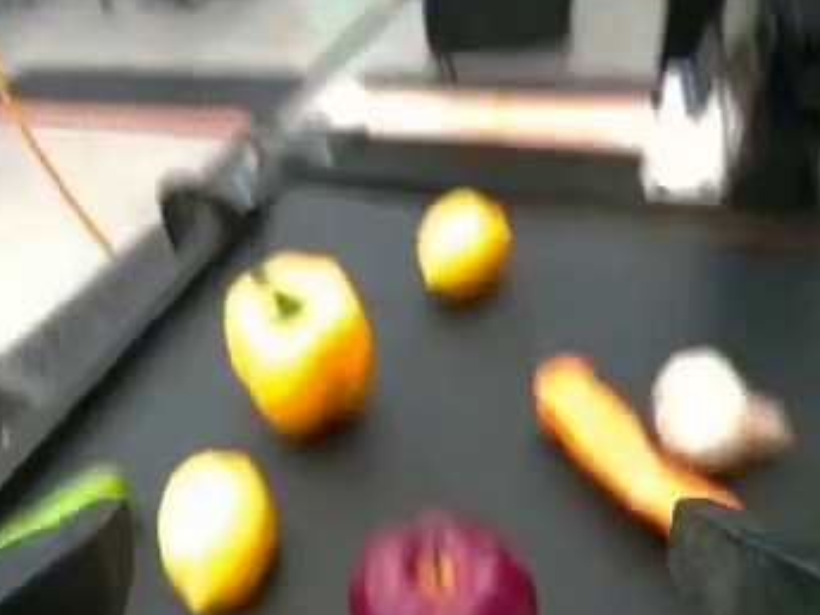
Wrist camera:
I need the distance from the fingertips to the carrot located at (613, 442).
1. 42 centimeters
2. 28 centimeters

2

